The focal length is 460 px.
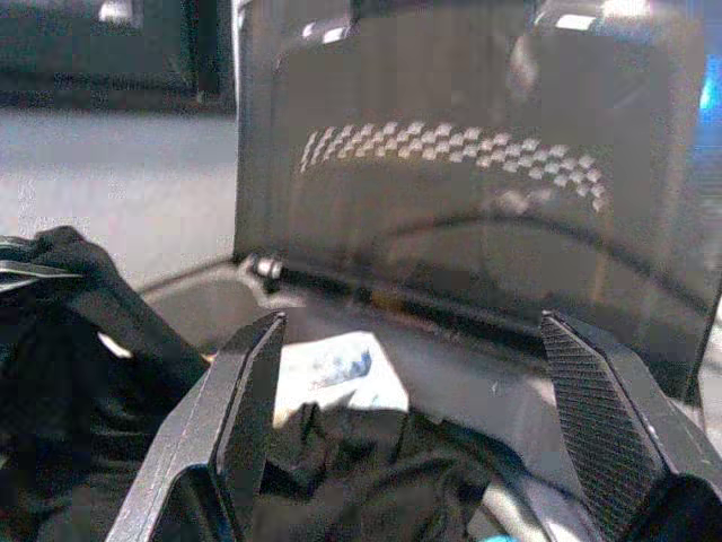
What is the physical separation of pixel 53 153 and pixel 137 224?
11.7 cm

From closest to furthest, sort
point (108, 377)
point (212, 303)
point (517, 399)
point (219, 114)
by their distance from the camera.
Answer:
point (108, 377)
point (517, 399)
point (212, 303)
point (219, 114)

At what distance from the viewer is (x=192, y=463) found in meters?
0.07

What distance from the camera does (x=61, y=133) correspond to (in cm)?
45.4

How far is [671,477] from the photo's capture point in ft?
0.21

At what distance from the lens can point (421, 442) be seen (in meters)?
0.30

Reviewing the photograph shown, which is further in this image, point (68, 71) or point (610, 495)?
point (68, 71)

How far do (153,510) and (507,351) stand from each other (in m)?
0.32

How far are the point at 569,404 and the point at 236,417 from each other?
7.0 cm

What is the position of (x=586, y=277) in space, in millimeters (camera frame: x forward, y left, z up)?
(317, -156, -8)

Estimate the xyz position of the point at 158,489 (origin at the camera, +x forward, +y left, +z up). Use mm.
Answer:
(64, 29, -32)

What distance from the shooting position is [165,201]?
1.861 ft

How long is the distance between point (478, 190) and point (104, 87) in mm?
416

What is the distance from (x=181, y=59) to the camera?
0.56m

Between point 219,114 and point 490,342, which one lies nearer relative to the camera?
point 490,342

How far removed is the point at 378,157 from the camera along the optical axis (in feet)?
1.29

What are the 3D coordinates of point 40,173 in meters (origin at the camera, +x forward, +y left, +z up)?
(0.446, 0.317, 0.092)

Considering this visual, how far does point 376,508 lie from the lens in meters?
0.24

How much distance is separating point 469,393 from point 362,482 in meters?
0.14

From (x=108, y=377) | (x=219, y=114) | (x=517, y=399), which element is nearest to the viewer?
(x=108, y=377)

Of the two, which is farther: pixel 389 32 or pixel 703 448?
pixel 389 32

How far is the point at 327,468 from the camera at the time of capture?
259mm

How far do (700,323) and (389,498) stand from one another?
0.21 m
